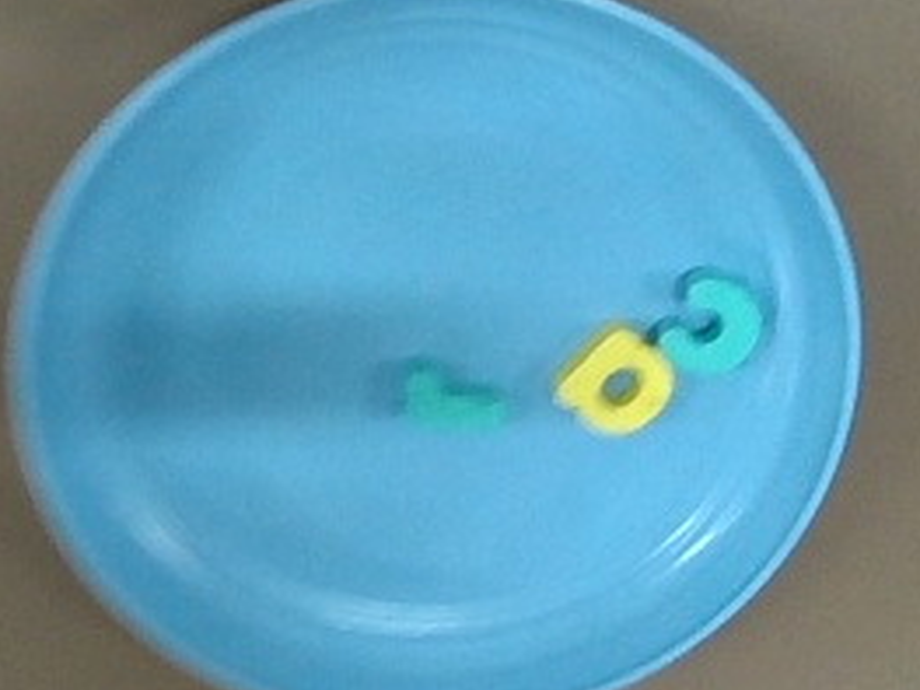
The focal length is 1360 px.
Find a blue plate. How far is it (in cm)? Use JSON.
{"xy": [320, 281], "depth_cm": 33.1}
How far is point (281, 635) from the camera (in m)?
0.354
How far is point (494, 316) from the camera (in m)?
0.334
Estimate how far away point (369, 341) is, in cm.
33.7
